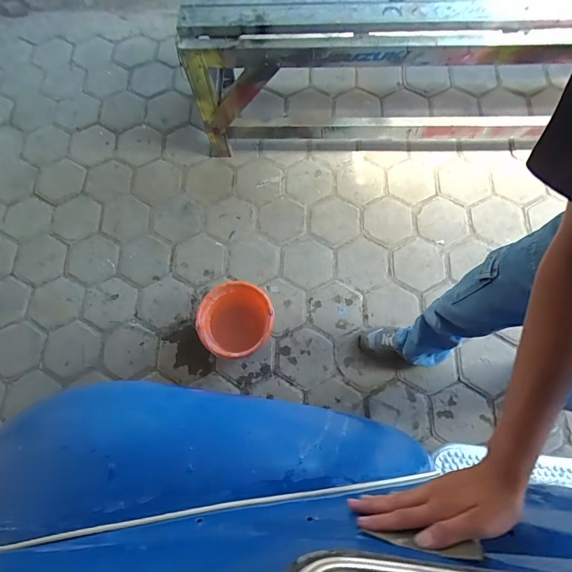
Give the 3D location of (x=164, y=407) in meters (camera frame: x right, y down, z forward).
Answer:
(-0.186, 0.186, 0.592)

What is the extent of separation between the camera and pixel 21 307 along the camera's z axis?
1379 mm

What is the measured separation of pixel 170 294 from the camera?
1.40 meters

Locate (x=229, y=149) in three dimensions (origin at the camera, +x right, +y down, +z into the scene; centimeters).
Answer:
(-22.5, -54.0, 152.3)

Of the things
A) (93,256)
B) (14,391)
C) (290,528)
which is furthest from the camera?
(93,256)

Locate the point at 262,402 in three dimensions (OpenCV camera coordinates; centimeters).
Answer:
(-4.0, 19.5, 64.6)

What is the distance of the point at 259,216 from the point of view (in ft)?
4.89

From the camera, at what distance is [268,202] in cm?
151.1

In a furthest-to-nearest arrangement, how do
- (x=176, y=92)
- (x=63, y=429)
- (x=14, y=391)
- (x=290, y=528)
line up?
(x=176, y=92) → (x=14, y=391) → (x=63, y=429) → (x=290, y=528)

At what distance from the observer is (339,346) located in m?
1.32

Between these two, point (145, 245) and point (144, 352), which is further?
point (145, 245)

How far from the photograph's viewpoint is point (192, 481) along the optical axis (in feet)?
1.60

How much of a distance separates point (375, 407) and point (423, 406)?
0.15 metres

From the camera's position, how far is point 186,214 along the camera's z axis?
151.0cm

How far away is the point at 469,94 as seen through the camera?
1.55 metres

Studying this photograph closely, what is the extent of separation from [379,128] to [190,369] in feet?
3.54

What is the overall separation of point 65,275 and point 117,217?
28.5 centimetres

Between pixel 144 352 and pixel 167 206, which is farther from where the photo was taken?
pixel 167 206

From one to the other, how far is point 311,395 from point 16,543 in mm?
900

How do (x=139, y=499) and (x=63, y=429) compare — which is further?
(x=63, y=429)

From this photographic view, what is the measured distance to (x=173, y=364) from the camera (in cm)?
131.0

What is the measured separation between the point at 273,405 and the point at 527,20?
119.0cm

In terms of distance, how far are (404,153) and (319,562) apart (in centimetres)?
150.1
